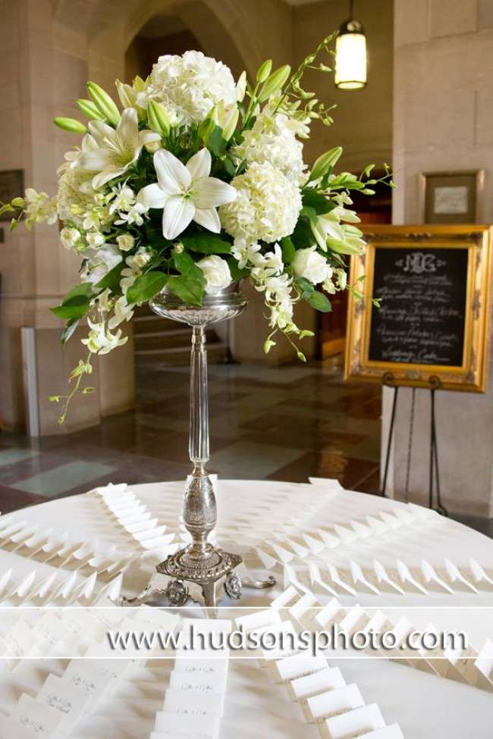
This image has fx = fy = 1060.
Q: Counting whichever dimension is longest, which is bigger, the silver footed base or the fluted silver column at [199, 451]?
A: the fluted silver column
Q: For the fluted silver column at [199, 451] and the black easel, which is farther from the camera?
A: the black easel
Q: Check the length of the silver pedestal stand.
A: 0.56 m
Q: how long is the place card at [332, 702]
A: 0.09 m
